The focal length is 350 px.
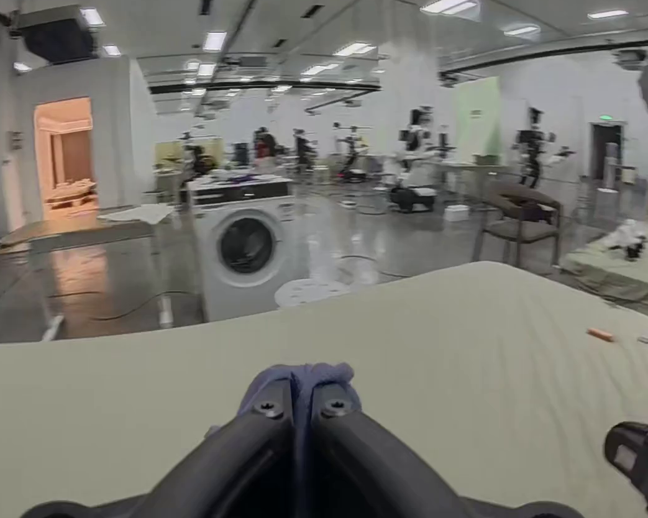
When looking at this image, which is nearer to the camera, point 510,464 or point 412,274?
point 510,464

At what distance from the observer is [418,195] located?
5.040 m

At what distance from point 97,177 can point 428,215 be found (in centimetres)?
587.3

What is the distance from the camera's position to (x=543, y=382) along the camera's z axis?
2.068 ft

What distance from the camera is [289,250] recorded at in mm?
2189

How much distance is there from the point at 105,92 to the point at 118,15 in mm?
3354

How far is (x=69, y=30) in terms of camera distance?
3646mm

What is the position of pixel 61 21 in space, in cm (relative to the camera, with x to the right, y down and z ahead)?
(-387.1, -346.8, 338.5)

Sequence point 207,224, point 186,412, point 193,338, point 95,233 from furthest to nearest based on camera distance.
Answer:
point 207,224 > point 95,233 > point 193,338 > point 186,412

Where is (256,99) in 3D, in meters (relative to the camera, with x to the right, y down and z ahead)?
(-1.536, -3.664, 7.438)

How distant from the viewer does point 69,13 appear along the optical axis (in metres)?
3.408

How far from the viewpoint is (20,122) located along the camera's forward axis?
4522mm

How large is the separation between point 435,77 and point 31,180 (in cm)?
862.9

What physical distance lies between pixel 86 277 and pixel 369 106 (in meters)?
7.581

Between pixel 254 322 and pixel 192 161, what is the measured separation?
5956 millimetres

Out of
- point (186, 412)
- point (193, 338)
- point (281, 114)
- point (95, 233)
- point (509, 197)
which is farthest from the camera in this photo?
point (281, 114)

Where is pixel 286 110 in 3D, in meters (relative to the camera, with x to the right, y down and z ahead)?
(-0.852, -3.493, 7.739)

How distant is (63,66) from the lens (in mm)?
4631

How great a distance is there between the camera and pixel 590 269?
5.018 feet

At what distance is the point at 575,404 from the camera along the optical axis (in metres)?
0.550

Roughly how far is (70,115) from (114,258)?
4.082 metres

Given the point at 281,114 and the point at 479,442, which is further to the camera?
the point at 281,114

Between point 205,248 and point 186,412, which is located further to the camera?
point 205,248
